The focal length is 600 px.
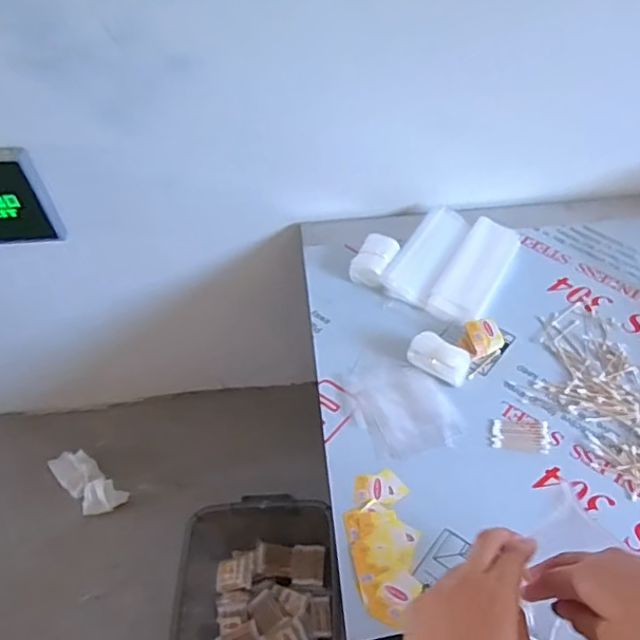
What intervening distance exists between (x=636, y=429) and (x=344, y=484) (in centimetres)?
39.0

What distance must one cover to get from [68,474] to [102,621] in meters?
0.30

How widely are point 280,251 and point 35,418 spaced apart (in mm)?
626

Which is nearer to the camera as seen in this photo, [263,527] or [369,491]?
[369,491]

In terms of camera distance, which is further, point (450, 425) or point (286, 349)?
point (286, 349)

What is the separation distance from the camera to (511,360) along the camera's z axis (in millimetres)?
819

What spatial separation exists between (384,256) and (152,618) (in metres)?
0.77

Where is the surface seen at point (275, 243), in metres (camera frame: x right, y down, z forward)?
(-0.085, -0.155, 1.384)

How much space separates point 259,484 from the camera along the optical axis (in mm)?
1303

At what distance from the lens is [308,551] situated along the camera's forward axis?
1080 mm

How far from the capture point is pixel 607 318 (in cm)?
85.3

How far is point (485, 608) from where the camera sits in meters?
0.33

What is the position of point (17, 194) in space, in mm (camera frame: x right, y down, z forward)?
(-411, -162, 948)

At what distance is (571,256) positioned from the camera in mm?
947

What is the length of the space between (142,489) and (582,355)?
897 mm

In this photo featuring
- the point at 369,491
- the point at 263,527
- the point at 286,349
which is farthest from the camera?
the point at 286,349

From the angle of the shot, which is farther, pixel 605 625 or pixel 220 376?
pixel 220 376

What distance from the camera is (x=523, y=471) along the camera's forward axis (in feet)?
2.34

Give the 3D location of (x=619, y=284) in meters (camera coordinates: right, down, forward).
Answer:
(0.470, -0.053, 0.894)

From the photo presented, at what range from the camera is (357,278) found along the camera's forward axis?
3.036 ft

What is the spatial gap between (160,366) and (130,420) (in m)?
0.13

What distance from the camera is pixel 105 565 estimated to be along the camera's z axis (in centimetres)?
115.2

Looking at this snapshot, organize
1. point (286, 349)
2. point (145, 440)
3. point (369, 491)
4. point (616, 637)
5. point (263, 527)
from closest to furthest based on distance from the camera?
point (616, 637), point (369, 491), point (263, 527), point (145, 440), point (286, 349)
